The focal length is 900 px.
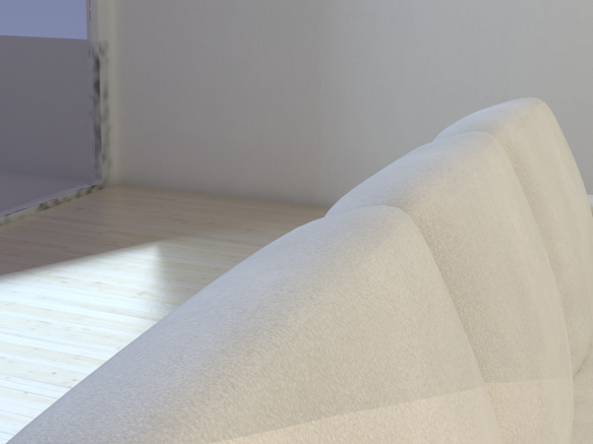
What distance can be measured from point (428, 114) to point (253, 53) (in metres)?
0.93

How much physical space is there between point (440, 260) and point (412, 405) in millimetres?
329

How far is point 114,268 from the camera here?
350cm

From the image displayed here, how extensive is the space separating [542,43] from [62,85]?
2.29 metres

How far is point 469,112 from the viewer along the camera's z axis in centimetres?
408

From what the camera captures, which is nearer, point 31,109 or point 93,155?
point 31,109

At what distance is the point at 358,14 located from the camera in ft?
13.7

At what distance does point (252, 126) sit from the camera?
14.8ft

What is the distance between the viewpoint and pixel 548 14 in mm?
3848

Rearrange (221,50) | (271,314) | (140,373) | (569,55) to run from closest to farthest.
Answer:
(140,373) < (271,314) < (569,55) < (221,50)

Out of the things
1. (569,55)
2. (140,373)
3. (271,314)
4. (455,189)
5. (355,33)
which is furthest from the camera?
(355,33)

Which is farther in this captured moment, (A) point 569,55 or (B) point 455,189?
(A) point 569,55

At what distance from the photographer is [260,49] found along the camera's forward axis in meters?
4.39

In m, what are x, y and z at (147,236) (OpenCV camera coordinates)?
(-0.64, 0.06, 3.94)

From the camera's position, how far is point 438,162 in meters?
1.25

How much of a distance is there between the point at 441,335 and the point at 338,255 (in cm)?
17

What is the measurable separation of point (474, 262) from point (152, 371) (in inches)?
24.0

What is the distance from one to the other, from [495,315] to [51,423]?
0.69 metres

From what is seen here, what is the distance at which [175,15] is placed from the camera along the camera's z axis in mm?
4524

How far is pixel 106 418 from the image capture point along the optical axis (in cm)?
58

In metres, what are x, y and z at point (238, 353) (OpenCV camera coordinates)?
(-0.04, 0.09, 0.65)

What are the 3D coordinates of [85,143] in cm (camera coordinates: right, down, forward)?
(-108, -40, 464)

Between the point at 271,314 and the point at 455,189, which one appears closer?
the point at 271,314
